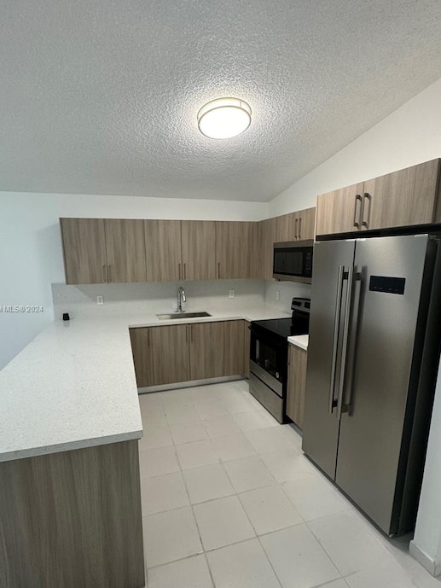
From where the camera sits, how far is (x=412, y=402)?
1.48 m

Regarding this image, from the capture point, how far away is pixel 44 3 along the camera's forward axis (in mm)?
1290

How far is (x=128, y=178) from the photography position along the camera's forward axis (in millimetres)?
2969

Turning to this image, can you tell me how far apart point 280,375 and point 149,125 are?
240cm

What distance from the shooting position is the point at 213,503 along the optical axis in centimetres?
178

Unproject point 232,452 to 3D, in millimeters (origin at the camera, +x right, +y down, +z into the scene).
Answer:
(92, 1321, 2270)

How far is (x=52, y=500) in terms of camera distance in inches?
43.7

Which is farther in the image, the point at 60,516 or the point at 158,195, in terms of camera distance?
the point at 158,195

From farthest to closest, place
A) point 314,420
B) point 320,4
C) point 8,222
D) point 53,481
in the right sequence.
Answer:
point 8,222, point 314,420, point 320,4, point 53,481

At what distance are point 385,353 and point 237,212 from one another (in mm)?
2846

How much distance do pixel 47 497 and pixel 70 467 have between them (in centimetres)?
16

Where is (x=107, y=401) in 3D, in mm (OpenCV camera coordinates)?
(-561, 532, 1327)

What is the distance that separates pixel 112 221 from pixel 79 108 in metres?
1.31

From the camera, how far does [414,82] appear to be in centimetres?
197

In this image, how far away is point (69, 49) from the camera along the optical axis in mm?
1504

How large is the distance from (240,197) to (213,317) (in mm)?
1634

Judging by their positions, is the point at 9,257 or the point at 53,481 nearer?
the point at 53,481

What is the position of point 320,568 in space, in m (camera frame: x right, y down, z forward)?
(0.51, 1.42, 1.41)

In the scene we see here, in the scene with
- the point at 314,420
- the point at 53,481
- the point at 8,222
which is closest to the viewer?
the point at 53,481

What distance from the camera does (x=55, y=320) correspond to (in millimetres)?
3246

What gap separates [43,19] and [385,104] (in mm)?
2167

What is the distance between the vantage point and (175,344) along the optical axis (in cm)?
328

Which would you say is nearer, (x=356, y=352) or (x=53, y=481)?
(x=53, y=481)
